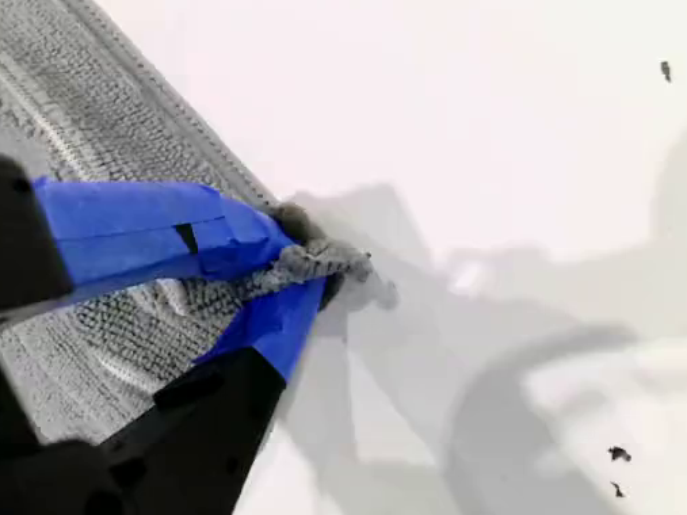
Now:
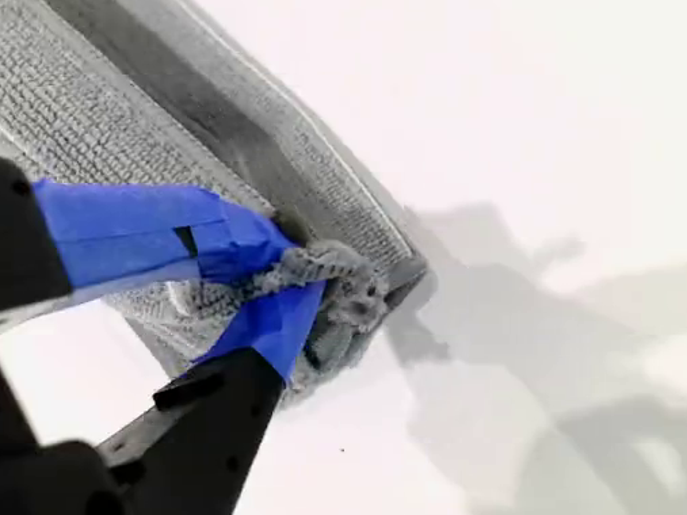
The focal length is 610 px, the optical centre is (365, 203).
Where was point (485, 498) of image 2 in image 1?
out of view
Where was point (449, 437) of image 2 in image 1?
out of view
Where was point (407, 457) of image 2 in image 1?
out of view
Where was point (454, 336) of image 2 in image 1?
out of view
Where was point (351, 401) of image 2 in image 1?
out of view
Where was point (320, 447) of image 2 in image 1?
out of view
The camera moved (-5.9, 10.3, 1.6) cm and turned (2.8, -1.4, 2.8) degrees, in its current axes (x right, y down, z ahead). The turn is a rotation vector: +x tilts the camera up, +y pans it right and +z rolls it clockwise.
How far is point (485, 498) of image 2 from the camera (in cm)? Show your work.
In image 1: out of view, so can't triangulate
Depth by eye: about 18.4 cm
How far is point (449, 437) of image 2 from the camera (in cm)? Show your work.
In image 1: out of view, so can't triangulate
Depth by eye: about 18.3 cm
